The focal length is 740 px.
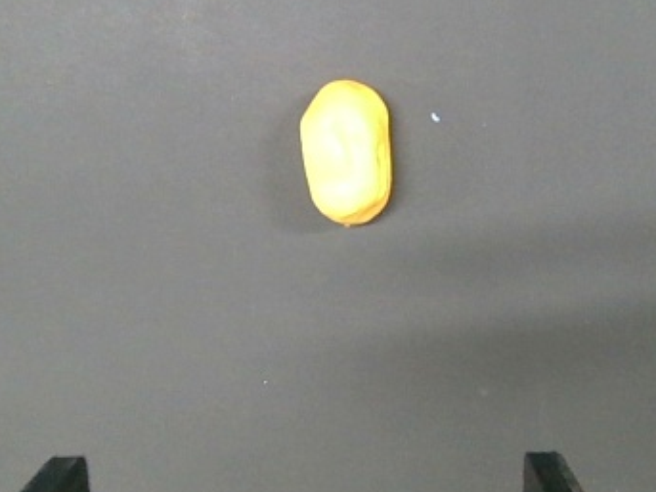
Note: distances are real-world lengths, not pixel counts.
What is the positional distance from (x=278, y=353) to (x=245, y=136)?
0.158 m

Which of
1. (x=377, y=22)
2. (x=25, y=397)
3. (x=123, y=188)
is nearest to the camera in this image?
(x=377, y=22)

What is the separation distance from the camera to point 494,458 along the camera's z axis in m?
0.556

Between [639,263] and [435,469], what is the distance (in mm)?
214

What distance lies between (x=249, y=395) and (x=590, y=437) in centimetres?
25.5

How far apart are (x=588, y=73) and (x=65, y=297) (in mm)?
401

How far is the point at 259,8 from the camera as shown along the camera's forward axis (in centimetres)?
49.6

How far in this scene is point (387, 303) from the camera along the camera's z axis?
1.755 ft

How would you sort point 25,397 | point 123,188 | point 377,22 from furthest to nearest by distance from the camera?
point 25,397 > point 123,188 > point 377,22

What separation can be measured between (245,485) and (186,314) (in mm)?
140

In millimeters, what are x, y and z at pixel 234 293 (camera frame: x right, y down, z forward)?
(-67, 34, 538)

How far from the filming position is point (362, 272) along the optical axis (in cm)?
53.1

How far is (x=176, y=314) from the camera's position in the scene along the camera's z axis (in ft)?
1.784

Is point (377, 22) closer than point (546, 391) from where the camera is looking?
Yes

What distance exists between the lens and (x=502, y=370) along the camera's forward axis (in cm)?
54.1

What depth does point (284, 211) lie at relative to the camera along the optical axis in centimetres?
52.5

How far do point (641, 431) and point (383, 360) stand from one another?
7.90 inches

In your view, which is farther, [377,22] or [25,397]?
[25,397]

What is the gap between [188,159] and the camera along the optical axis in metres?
0.519

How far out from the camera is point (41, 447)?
0.571 metres

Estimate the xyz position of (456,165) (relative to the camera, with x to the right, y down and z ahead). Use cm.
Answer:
(8.9, -5.6, 51.2)

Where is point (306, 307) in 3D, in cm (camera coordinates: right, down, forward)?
(-1.5, 4.4, 53.8)
